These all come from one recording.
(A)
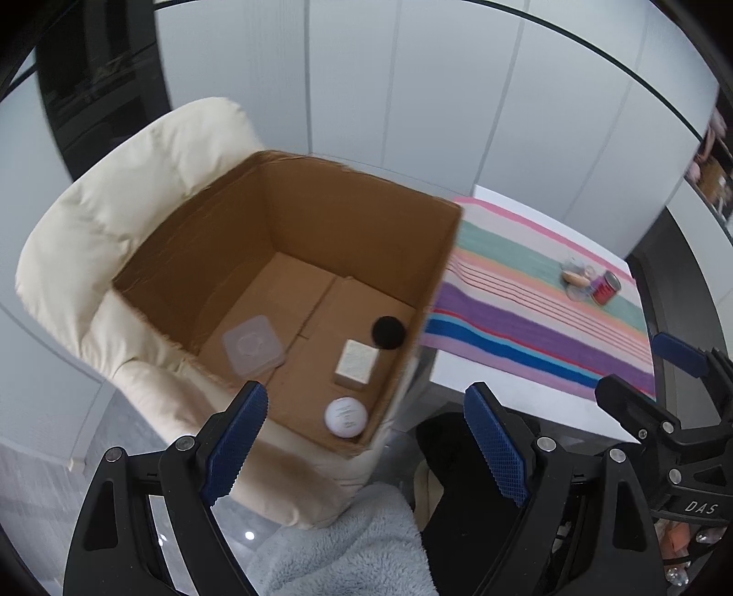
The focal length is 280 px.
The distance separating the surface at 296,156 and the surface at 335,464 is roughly 42 centimeters.
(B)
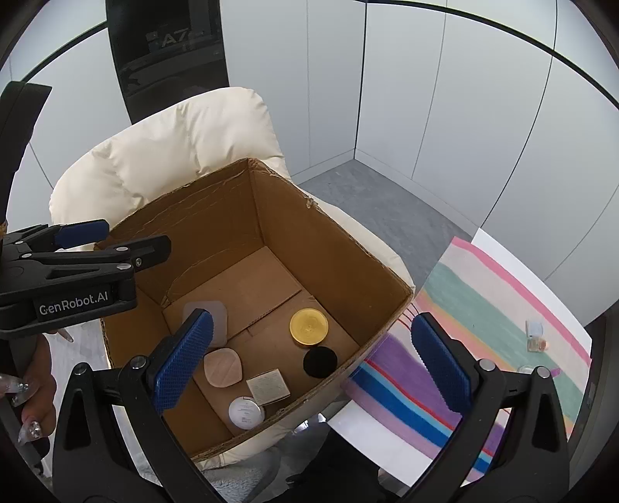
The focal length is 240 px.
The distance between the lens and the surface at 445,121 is 85 centimeters.
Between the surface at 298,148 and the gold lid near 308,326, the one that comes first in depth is the gold lid near 308,326.
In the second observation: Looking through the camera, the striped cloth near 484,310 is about 36 centimeters away.
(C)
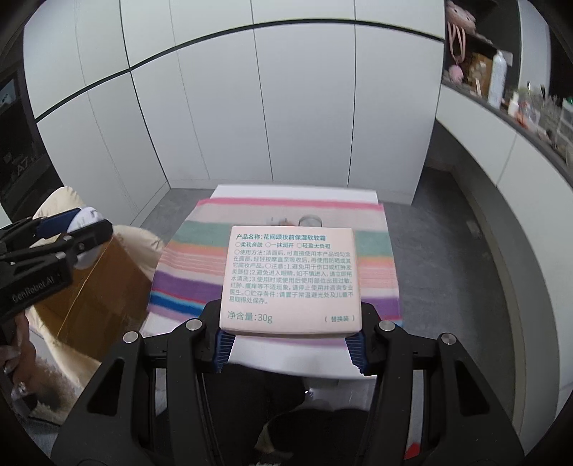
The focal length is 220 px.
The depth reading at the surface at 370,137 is 103 centimeters.
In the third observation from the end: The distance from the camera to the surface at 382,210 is 34 centimeters.
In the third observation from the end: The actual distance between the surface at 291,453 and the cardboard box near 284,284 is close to 28 centimeters.
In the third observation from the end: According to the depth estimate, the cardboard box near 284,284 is 47 centimeters from the camera.
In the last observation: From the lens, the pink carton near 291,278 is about 8 centimeters away.
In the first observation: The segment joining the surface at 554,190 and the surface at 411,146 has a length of 70 centimeters.
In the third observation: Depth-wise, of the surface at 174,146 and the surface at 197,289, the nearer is the surface at 197,289.
